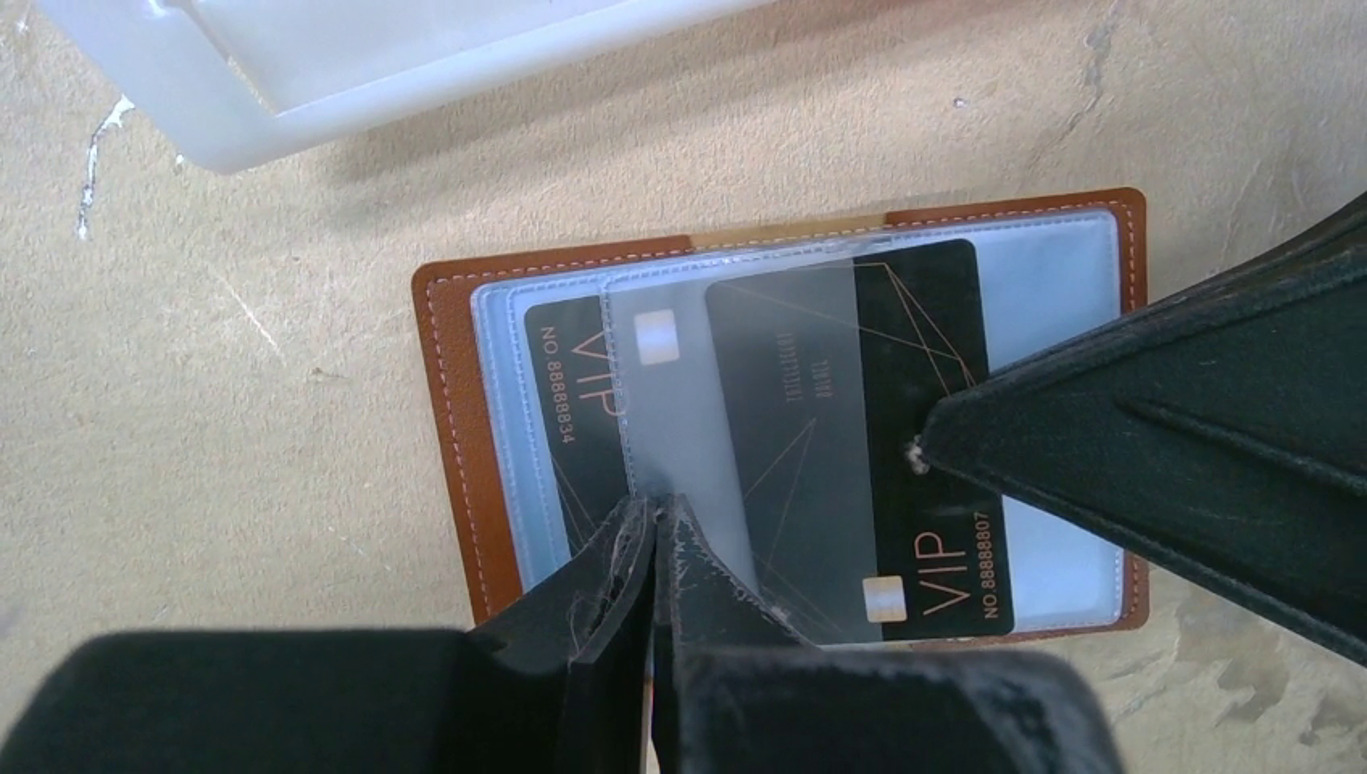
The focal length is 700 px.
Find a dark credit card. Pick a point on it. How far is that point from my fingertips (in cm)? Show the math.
Where the fingertips would meet: at (657, 511), depth ~ 14.8 cm
Dark credit card: at (561, 323), depth ~ 14.4 cm
Forward = object depth - fingertip depth = 14.4 - 14.8 = -0.4 cm
Right of the fingertips ~ -2.0 cm
Down from the fingertips ~ -4.0 cm
Distance = sqrt(forward**2 + right**2 + down**2) = sqrt((-0.4)**2 + (-2.0)**2 + (-4.0)**2) = 4.5 cm
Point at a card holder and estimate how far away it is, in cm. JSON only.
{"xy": [993, 224], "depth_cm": 15.2}
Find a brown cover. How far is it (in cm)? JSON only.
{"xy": [448, 281], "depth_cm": 14.5}
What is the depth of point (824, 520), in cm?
15.6
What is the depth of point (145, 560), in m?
0.147
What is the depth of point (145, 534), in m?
0.146
